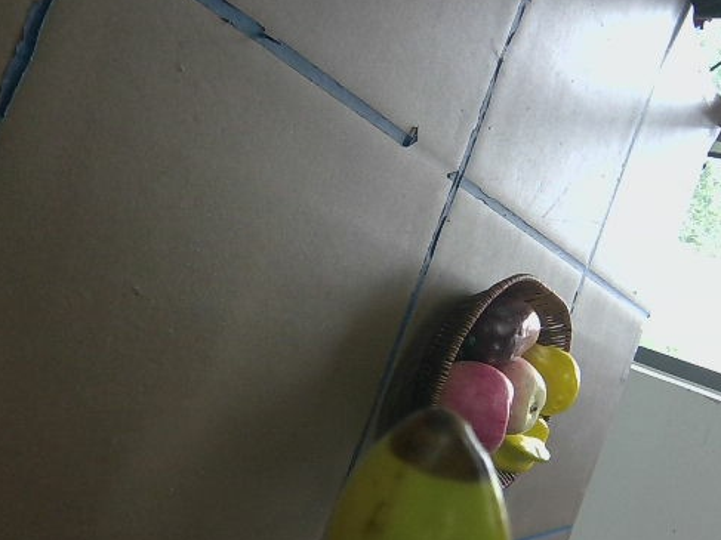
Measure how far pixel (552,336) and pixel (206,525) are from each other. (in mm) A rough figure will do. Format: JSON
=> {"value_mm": 478}
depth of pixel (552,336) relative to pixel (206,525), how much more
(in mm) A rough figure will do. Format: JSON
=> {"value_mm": 332}
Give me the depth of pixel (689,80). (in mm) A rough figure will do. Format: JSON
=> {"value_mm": 1060}
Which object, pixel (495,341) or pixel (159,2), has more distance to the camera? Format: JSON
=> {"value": "pixel (495,341)"}
